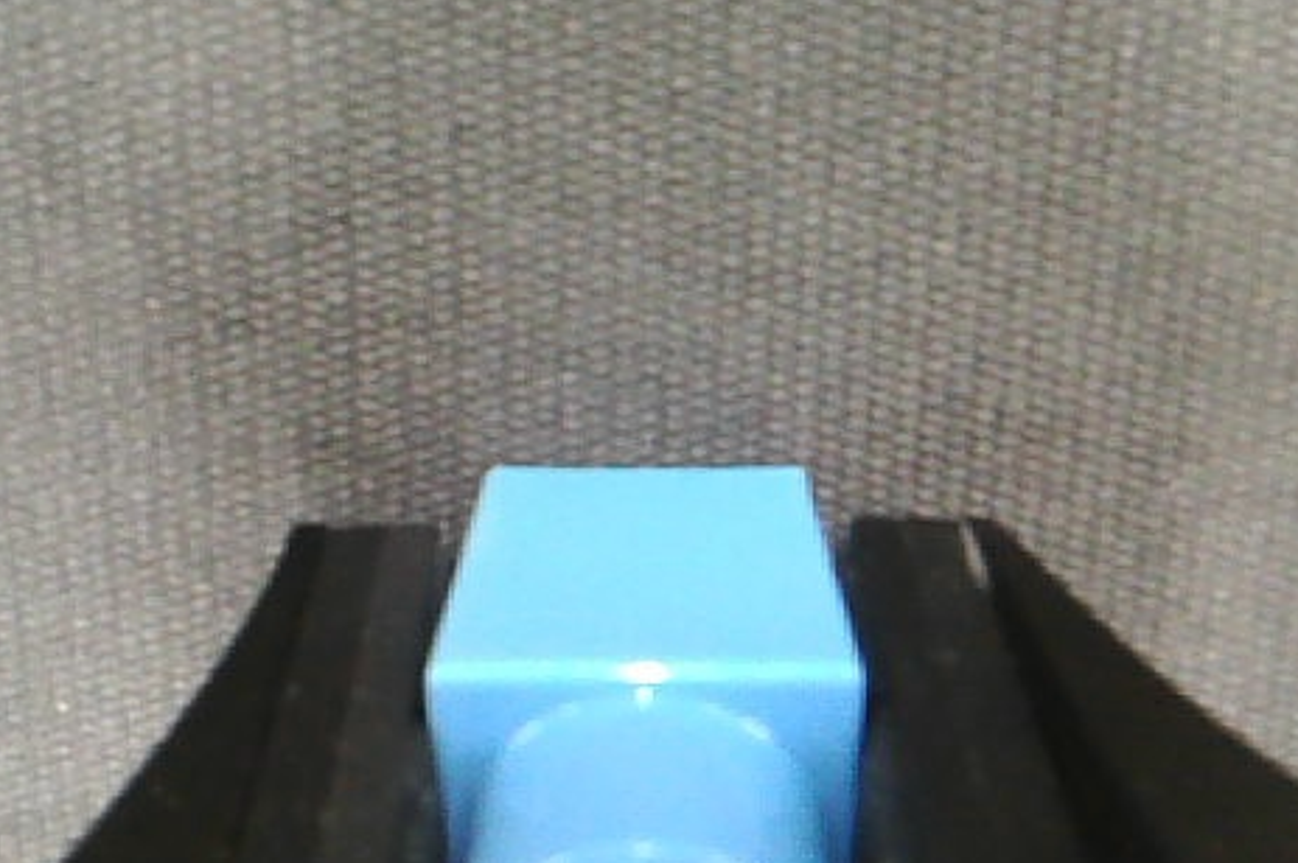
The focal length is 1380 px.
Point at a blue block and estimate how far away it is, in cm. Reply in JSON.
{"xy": [649, 673], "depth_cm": 8.8}
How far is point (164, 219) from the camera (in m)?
0.12
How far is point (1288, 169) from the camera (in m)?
0.12
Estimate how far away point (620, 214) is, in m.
0.12
